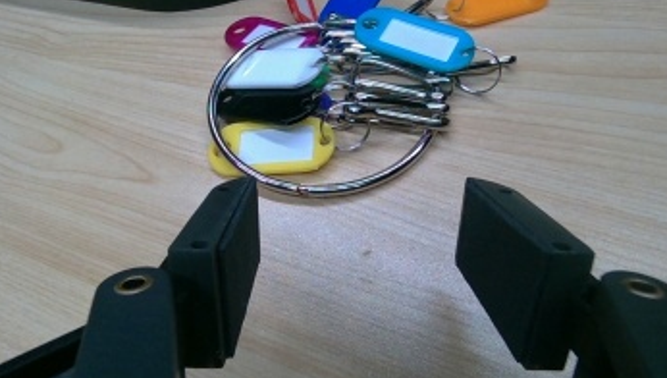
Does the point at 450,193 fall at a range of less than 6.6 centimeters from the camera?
No.

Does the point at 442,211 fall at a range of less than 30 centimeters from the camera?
Yes.

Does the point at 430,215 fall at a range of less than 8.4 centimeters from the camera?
No.

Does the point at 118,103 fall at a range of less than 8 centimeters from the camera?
No.

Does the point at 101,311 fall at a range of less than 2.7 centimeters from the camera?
No.

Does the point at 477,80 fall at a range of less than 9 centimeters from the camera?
No.

